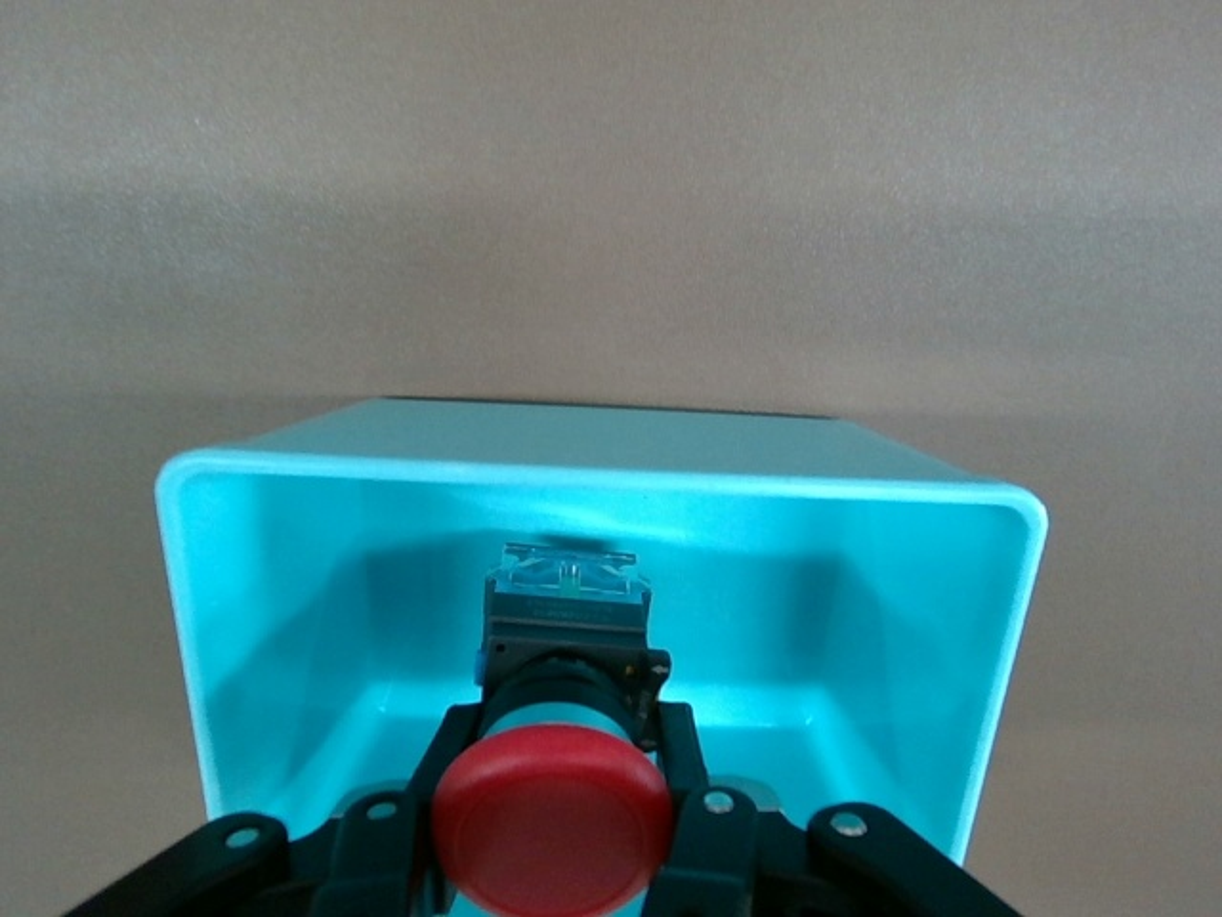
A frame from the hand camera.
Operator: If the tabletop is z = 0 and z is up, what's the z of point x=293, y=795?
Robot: 4.7 centimeters.
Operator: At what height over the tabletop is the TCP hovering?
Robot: 4.4 centimeters.
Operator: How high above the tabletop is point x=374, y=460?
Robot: 7.0 centimeters.
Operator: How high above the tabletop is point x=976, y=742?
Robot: 7.0 centimeters.
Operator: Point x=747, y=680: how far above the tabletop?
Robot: 0.0 centimeters.
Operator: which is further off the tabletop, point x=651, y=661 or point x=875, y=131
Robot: Point x=651, y=661.
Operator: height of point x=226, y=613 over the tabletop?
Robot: 6.2 centimeters.
